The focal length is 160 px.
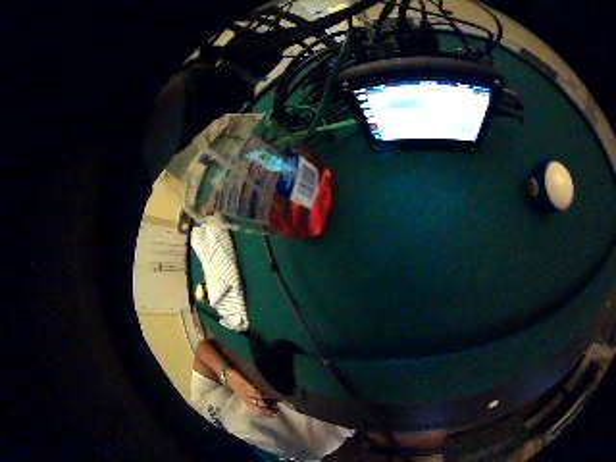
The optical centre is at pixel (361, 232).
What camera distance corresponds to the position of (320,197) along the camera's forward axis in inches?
6.62
